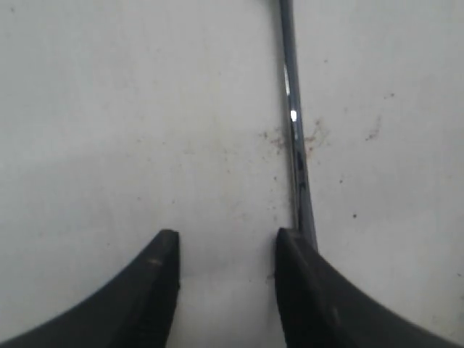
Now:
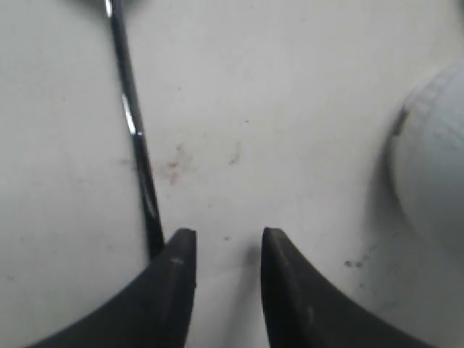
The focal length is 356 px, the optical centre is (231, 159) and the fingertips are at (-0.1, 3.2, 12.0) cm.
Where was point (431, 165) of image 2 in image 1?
out of view
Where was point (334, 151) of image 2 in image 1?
out of view
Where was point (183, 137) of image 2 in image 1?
[323, 111]
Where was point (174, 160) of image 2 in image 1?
[311, 135]
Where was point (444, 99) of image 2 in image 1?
out of view
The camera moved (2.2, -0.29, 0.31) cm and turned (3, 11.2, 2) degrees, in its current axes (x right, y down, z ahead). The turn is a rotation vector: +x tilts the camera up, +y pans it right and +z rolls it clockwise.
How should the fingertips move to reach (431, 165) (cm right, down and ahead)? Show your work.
Match in image 1: out of view, so can't triangulate
Depth ≈ 11.6 cm
Right of the camera = (x - centre x) * depth / focal length = (431 - 231) * 11.6 / 356 = 6.5 cm
Down from the camera = (y - centre y) * depth / focal length = (165 - 159) * 11.6 / 356 = 0.2 cm
Offset = (right, down, depth) - fingertips = (6.5, 0.2, 11.6) - (-0.1, 3.2, 12.0) = (6.6, -3.0, -0.4) cm
Between the fingers? no
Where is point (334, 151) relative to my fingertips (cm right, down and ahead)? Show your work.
Match in image 1: out of view, so can't triangulate
Depth ≈ 13.8 cm
Right of the camera = (x - centre x) * depth / focal length = (334 - 231) * 13.8 / 356 = 4.0 cm
Down from the camera = (y - centre y) * depth / focal length = (151 - 159) * 13.8 / 356 = -0.3 cm
Offset = (right, down, depth) - fingertips = (4.0, -0.3, 13.8) - (-0.1, 3.2, 12.0) = (4.1, -3.5, 1.8) cm
Between the fingers? no
